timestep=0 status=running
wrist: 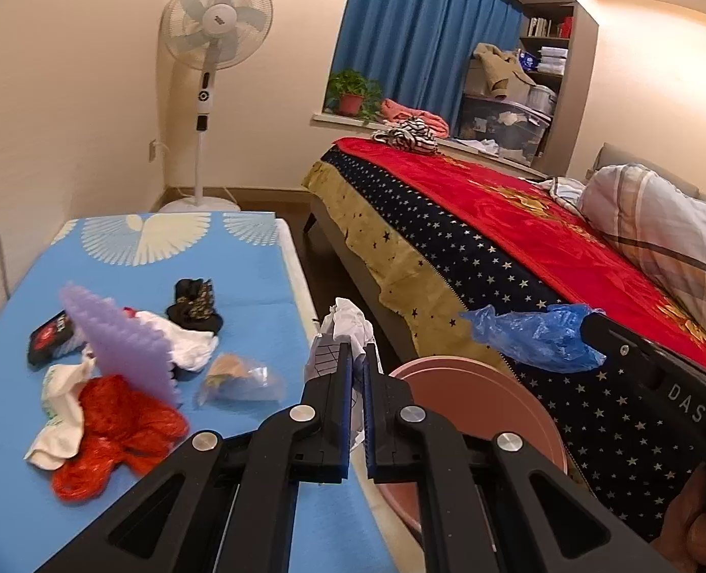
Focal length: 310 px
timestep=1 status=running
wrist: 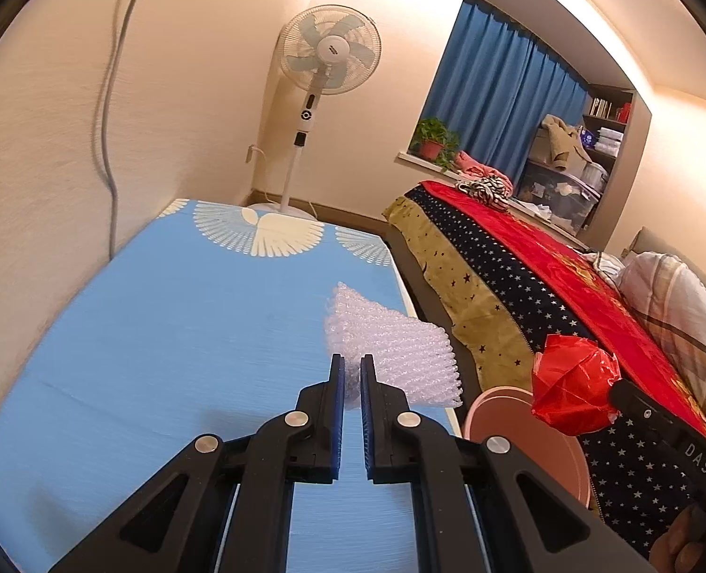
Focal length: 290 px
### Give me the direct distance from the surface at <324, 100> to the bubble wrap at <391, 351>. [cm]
151 cm.

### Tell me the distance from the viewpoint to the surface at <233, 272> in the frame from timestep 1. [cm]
40 cm.

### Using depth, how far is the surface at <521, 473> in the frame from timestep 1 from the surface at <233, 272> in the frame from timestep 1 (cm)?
41 cm.

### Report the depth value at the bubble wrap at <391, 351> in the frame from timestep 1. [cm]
15 cm.

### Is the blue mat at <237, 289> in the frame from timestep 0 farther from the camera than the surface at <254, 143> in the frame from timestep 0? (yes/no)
No.

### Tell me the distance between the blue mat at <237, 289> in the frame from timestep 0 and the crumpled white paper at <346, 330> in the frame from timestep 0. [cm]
31 cm.

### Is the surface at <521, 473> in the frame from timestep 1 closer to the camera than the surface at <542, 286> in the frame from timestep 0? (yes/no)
Yes.

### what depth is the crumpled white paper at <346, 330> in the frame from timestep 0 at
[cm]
13 cm.

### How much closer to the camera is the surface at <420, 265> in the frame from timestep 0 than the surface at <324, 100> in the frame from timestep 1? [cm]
71 cm.

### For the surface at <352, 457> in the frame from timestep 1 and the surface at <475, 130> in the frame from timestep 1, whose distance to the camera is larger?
The surface at <475, 130> in the frame from timestep 1.

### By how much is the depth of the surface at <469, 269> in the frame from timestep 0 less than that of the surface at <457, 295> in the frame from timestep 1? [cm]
25 cm.

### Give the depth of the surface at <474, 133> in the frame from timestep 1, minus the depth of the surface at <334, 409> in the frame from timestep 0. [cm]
194 cm.

